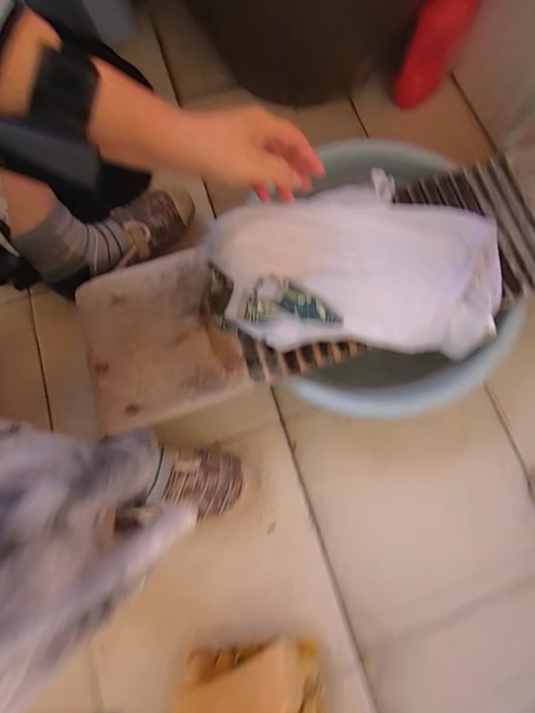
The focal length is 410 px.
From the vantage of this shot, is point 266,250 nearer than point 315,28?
Yes

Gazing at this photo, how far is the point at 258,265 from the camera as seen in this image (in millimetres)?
420

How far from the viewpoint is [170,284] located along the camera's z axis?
1.588 ft

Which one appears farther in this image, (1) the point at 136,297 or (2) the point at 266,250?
(1) the point at 136,297

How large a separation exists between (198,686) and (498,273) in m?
0.56

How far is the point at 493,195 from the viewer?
0.48 meters

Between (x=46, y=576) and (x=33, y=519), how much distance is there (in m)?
0.02

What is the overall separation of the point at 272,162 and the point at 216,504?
1.294 feet

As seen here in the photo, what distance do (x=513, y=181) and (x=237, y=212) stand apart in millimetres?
355

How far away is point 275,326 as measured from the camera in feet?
1.42

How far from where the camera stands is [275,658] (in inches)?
18.29

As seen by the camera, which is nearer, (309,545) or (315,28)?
(309,545)

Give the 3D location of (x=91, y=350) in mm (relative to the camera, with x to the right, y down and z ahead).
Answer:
(-195, -12, 483)

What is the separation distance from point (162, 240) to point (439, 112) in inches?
20.88

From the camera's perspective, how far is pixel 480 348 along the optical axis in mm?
462

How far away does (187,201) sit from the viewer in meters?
0.60

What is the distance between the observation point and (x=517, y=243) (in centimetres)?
47.0

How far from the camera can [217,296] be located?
0.45m

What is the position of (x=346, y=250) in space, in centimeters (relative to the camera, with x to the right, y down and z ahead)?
(8.7, -11.8, 42.6)

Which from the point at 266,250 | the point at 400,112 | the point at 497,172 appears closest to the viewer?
the point at 266,250

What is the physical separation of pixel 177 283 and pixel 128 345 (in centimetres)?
8.9

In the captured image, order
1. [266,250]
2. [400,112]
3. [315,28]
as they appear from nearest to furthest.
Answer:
[266,250]
[315,28]
[400,112]

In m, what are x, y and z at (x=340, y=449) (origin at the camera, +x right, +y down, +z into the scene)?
(0.104, 0.123, 0.569)
